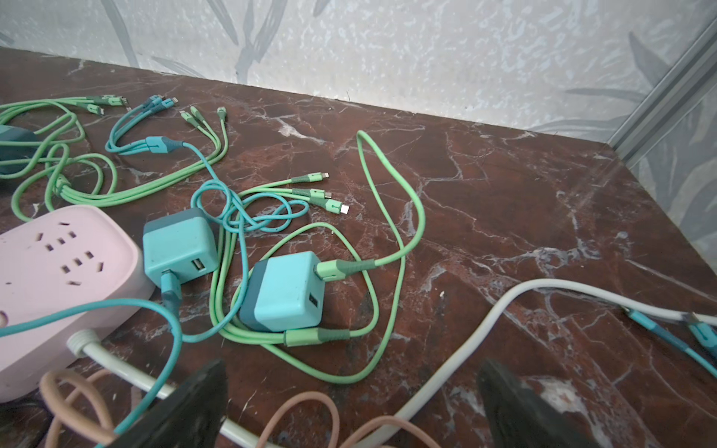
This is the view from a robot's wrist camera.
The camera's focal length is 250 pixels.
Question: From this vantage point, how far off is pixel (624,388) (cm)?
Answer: 16.3 centimetres

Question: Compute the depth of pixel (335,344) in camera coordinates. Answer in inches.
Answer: 6.6 inches

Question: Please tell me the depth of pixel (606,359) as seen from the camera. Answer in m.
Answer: 0.173 metres

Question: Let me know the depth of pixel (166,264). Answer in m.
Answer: 0.166 metres

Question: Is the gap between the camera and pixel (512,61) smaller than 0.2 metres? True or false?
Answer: false

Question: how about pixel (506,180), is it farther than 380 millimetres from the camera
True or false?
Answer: false

